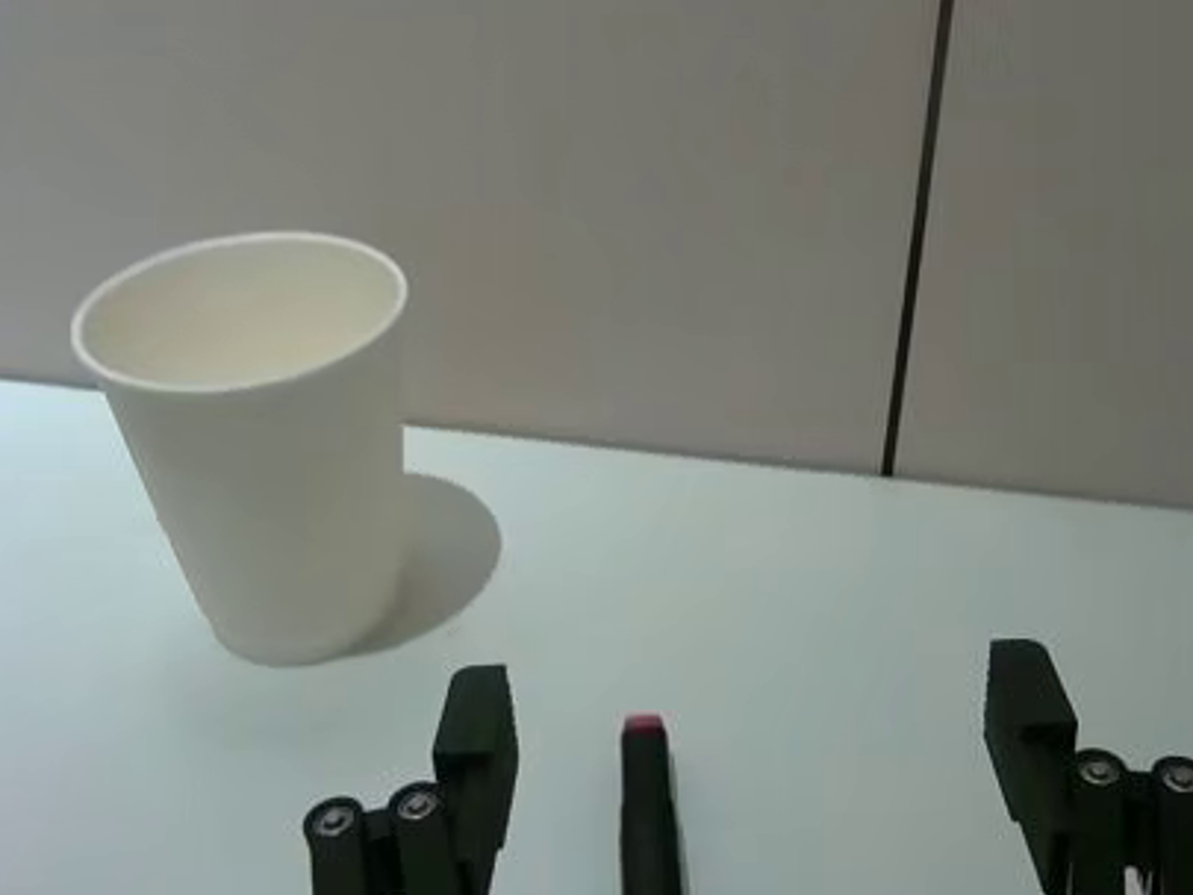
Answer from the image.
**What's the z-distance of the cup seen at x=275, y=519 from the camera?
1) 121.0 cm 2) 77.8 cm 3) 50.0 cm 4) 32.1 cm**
4

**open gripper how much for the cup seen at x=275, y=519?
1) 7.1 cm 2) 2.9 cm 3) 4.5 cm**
1

